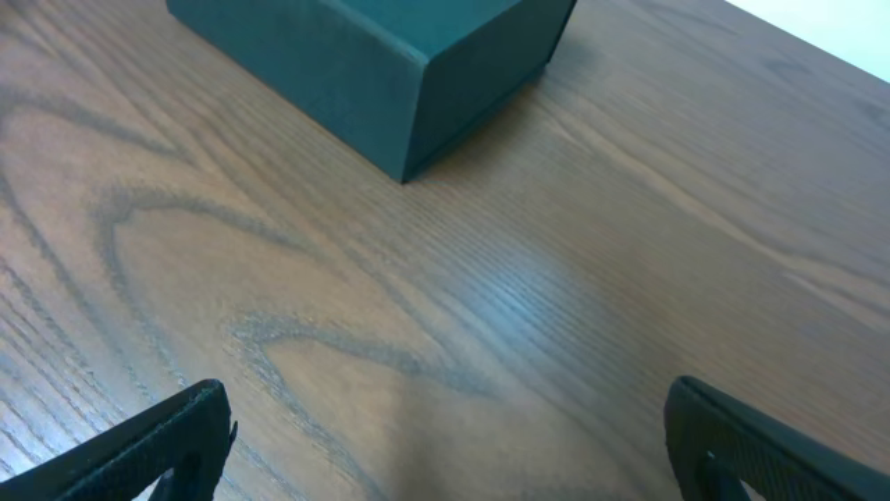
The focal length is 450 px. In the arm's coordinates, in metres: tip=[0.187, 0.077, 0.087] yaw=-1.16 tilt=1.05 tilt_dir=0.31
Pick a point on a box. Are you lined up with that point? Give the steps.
Box: at (399, 70)
Going straight down, the gripper lands at: (394, 481)
Gap right in the picture ≈ -0.016 m
Gap up in the picture ≈ 0.153 m
Picture right, in the arm's axes = (cos(yaw), sin(yaw)) = (cos(-1.16), sin(-1.16)) = (0.399, -0.917)
Picture up, in the arm's axes = (-sin(yaw), cos(yaw)) = (0.917, 0.399)
Move = gap right × picture right + gap up × picture up = -0.016 × (0.399, -0.917) + 0.153 × (0.917, 0.399) = (0.134, 0.076) m
Target = tip + move = (0.187, 0.077) + (0.134, 0.076) = (0.321, 0.153) m
Distance to move = √(0.134² + 0.076²) = 0.154 m
Lined up (within 0.02 m)? 0.154 ≥ 0.02, so no
